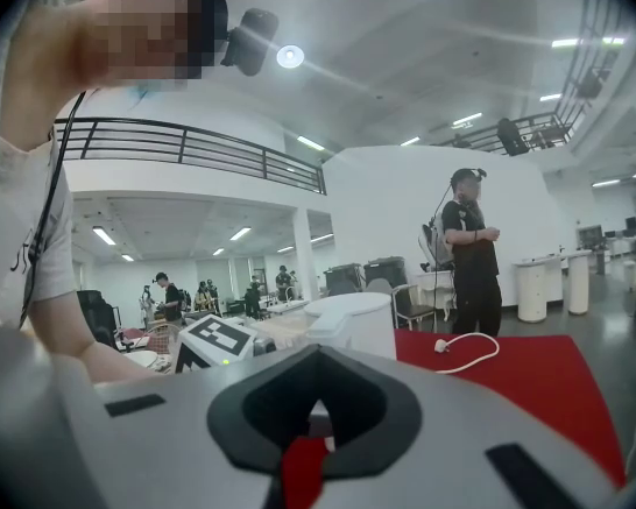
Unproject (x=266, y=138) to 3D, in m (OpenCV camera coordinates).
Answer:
(-1.070, -2.366, 3.185)

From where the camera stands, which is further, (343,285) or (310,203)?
(310,203)

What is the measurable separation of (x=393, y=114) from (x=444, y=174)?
9.902ft

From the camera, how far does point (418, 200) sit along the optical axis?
7.949ft

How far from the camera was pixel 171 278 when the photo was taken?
14.640ft

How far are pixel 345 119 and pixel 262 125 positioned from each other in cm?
210.3

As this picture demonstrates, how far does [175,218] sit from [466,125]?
7629 mm

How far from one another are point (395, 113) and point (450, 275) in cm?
448.1

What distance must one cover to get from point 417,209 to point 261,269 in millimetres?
4658

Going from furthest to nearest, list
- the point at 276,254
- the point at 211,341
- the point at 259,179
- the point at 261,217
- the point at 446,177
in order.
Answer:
the point at 276,254
the point at 261,217
the point at 259,179
the point at 446,177
the point at 211,341

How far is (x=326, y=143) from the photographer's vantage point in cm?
454.2

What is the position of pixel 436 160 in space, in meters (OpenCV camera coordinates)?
(1.801, -1.483, 2.219)

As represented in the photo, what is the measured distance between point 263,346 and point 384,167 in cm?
331.8

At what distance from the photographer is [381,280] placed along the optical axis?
83.25 inches

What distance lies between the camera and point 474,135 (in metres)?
2.718

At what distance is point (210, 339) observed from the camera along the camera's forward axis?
14.5cm

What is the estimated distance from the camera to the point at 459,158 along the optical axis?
1.986 meters

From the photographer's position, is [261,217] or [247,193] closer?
[247,193]

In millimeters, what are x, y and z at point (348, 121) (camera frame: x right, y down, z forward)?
(760, -3473, 3958)

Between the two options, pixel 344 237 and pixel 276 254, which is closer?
pixel 344 237

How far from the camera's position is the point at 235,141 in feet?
8.756

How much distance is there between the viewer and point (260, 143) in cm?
305.3

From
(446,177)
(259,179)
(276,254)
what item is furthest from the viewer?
(276,254)
